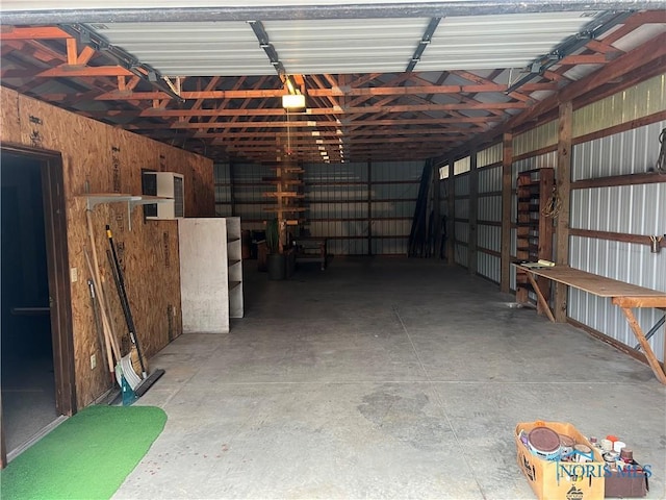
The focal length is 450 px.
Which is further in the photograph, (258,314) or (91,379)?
(258,314)

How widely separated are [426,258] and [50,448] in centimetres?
1266

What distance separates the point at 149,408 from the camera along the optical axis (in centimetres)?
380

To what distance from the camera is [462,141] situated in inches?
400

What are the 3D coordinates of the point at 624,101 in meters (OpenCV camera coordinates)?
(3.19, -1.62, 4.88)

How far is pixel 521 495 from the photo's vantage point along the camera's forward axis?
8.35 feet

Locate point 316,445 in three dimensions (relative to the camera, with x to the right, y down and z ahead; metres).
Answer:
(-0.11, 1.37, 3.14)

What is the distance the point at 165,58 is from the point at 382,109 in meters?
3.63

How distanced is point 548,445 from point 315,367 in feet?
8.64

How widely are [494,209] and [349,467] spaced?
7754mm

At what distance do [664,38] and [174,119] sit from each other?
606 cm

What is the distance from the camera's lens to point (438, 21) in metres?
2.68

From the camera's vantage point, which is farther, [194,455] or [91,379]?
[91,379]

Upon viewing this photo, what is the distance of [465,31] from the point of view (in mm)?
2896

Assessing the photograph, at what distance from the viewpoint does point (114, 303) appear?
14.4ft

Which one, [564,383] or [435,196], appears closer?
[564,383]

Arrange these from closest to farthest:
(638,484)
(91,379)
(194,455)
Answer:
(638,484) → (194,455) → (91,379)

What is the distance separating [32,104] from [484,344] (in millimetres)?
5133

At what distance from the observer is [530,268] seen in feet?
20.2

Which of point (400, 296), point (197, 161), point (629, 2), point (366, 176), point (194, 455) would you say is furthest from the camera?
point (366, 176)

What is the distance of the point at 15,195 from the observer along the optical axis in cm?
563

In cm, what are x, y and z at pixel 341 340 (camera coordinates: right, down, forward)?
(11, 117, 579)

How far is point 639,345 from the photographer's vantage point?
467cm
